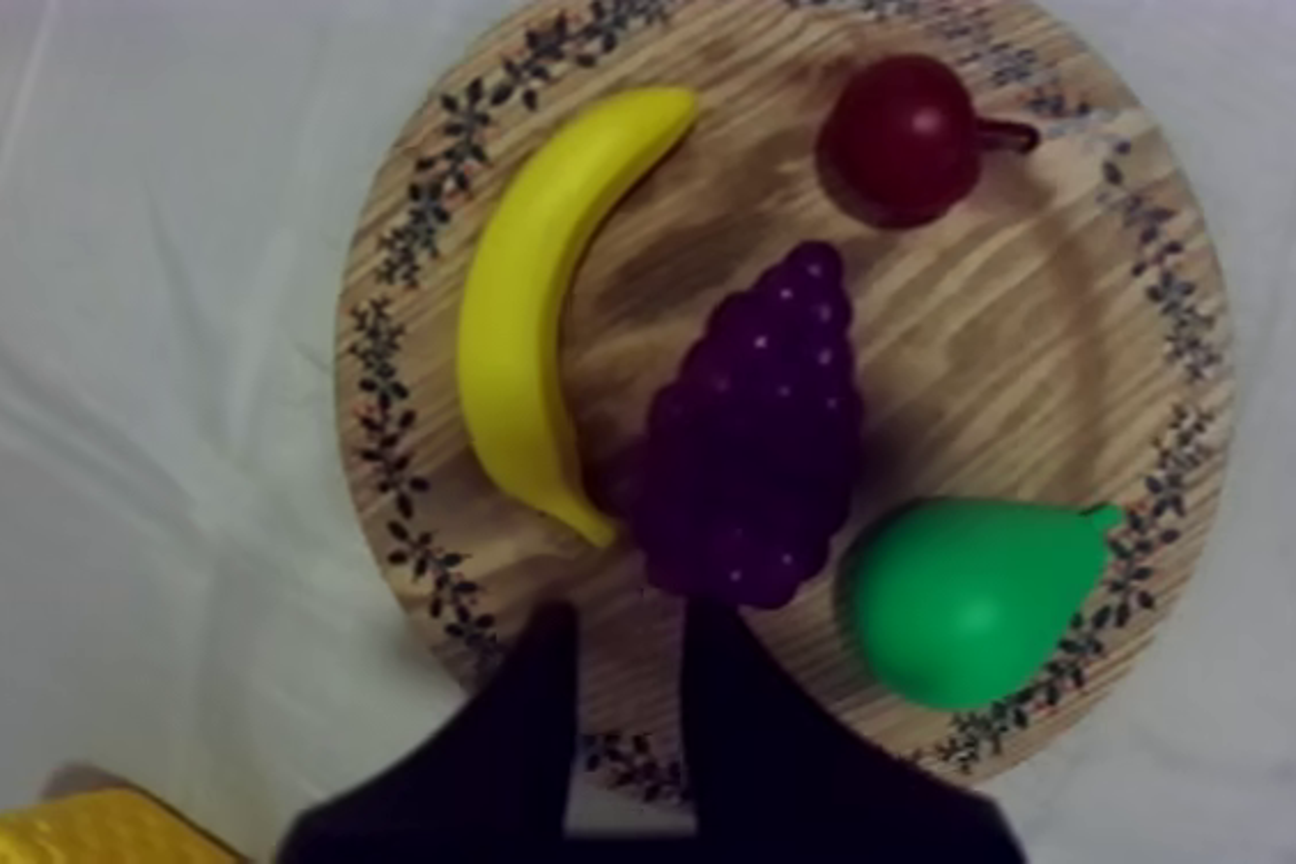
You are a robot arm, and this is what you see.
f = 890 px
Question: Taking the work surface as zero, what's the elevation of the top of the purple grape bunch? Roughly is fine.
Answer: 2 inches

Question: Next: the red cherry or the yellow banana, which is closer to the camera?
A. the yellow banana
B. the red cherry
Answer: B. the red cherry

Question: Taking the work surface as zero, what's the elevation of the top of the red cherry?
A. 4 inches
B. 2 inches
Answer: B. 2 inches

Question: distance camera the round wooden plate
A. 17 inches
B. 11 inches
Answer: B. 11 inches

